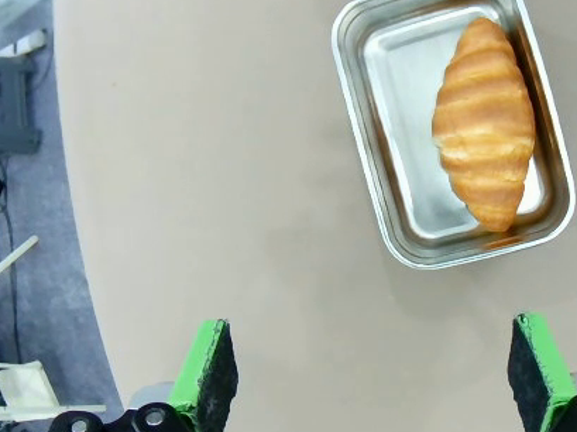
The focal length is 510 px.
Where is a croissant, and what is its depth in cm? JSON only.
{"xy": [483, 126], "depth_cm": 32.1}
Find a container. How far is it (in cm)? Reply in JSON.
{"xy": [394, 37], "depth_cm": 37.1}
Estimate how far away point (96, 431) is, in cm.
8.6
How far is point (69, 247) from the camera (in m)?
1.517
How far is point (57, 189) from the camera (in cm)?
151.5
